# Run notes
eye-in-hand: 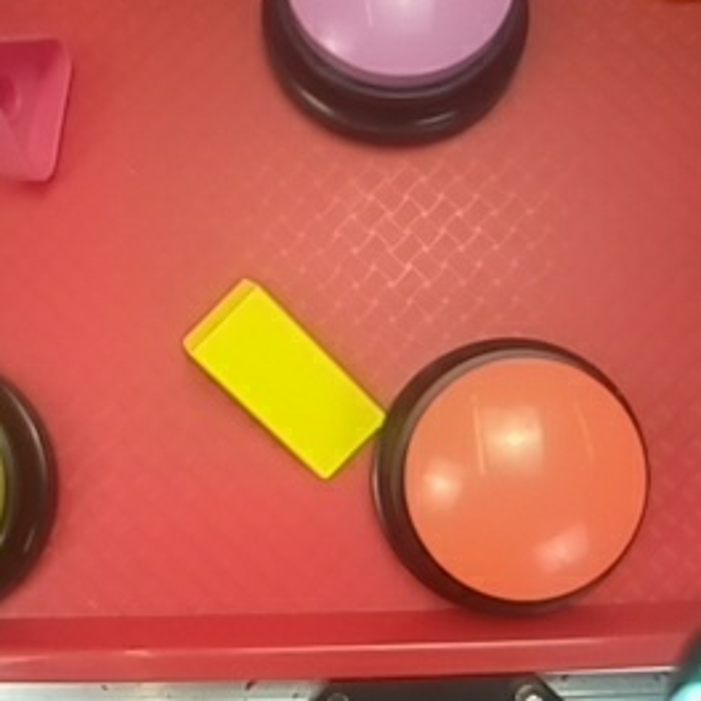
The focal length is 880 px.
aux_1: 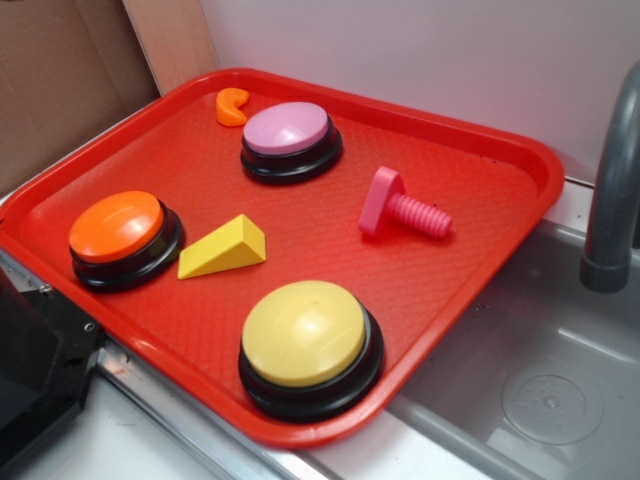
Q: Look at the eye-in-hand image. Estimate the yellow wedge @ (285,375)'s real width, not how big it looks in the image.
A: roughly 3.2 cm
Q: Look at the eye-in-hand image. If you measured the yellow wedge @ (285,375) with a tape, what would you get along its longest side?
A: roughly 6.6 cm
